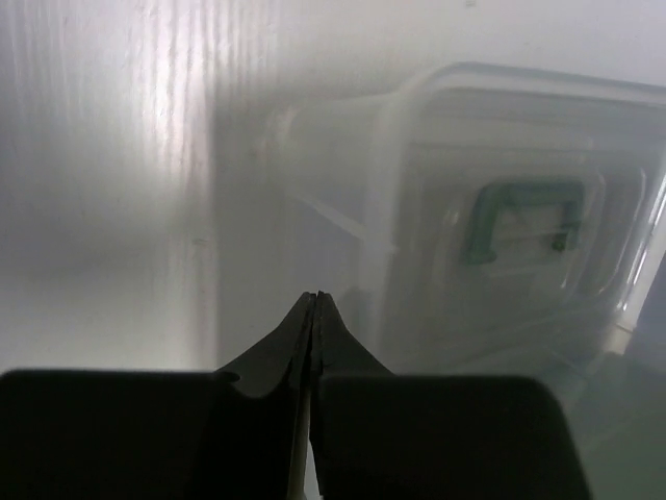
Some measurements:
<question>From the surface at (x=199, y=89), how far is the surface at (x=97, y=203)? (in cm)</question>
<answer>6.4 cm</answer>
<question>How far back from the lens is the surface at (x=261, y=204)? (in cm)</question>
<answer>20.3 cm</answer>
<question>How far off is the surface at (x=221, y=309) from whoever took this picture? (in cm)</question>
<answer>21.3 cm</answer>
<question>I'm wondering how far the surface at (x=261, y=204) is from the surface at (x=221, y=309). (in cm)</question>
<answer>5.9 cm</answer>
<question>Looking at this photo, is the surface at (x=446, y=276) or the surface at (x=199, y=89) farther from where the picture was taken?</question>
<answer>the surface at (x=446, y=276)</answer>
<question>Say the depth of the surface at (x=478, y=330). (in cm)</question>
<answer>32.4 cm</answer>
